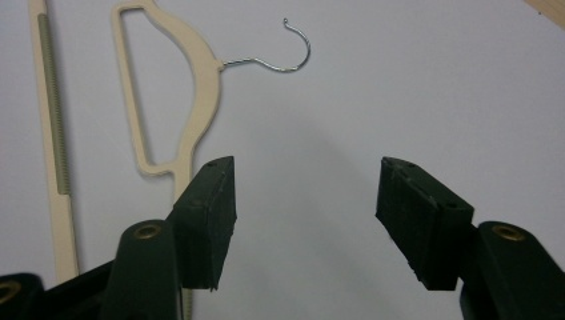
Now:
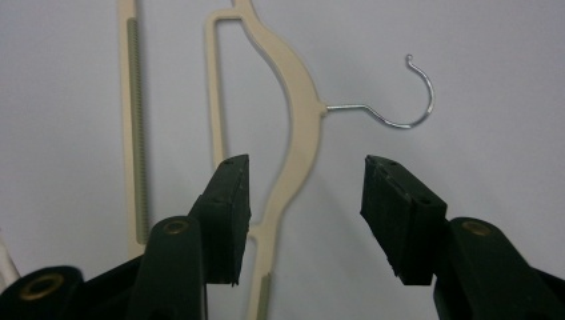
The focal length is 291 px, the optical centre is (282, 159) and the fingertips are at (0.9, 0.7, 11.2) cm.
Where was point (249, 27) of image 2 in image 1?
[150, 12]
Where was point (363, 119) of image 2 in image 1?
[255, 70]
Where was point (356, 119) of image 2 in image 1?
[249, 70]
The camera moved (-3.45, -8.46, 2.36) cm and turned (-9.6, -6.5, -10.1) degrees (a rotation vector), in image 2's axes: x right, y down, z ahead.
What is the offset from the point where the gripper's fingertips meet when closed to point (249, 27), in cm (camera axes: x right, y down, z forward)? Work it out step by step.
Match in image 1: (150, 12)
Lens distortion: small
Without the rotation = (150, 12) rotated by (9.6, 6.5, 10.1) degrees = (209, -68)
Disparity in y = -68 - 27 = -95 px
Pixels from centre = -68 - 159 = -227 px
Depth = (focal length * move down - pixels from centre * move ahead) / disparity = (291 * (-8.46) - (-227) * 2.36) / (-95) = (-2461.86 - (-535.72)) / (-95) = -1926.14 / (-95) = 20.3 cm
Right of the camera ≈ -2.2 cm
Down from the camera ≈ -9.3 cm
From the fingertips = (right, down, depth) - fingertips = (-2.2, -9.3, 20.3) - (0.9, 0.7, 11.2) = (-3.1, -10.0, 9.1) cm
If I closed now, would that point be between the fingertips? no
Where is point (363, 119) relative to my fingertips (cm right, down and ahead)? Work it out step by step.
Match in image 1: (255, 70)
Lens distortion: small
Without the rotation = (255, 70) rotated by (9.6, 6.5, 10.1) degrees = (309, 13)
Disparity in y = 13 - 119 = -106 px
Pixels from centre = 13 - 159 = -146 px
Depth = (focal length * move down - pixels from centre * move ahead) / disparity = (291 * (-8.46) - (-146) * 2.36) / (-106) = (-2461.86 - (-344.56)) / (-106) = -2117.3 / (-106) = 20.0 cm
Right of the camera = (x - centre x) * depth / focal length = (363 - 282) * 20.0 / 291 = 5.6 cm
Down from the camera = (y - centre y) * depth / focal length = (119 - 159) * 20.0 / 291 = -2.7 cm
From the fingertips = (right, down, depth) - fingertips = (5.6, -2.7, 20.0) - (0.9, 0.7, 11.2) = (4.7, -3.4, 8.8) cm
If I closed now, would that point be between the fingertips? no
